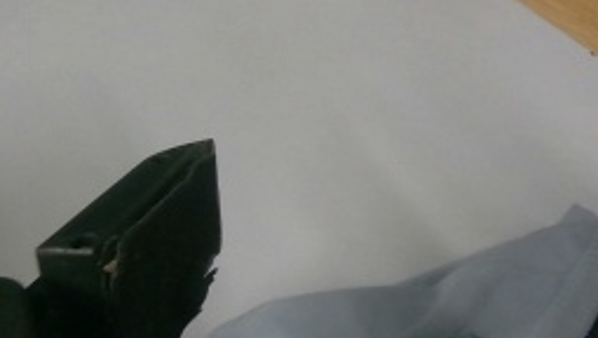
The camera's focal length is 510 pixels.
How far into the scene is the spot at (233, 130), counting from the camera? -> 28.9 centimeters
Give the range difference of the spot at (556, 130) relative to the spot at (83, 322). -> 17.4 centimeters
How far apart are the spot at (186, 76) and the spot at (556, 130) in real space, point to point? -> 21.6 centimeters
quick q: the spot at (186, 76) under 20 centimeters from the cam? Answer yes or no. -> No
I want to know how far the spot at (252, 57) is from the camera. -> 31.8 centimeters
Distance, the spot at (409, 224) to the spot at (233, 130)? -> 11.3 centimeters
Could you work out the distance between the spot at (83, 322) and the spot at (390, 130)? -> 21.4 centimeters
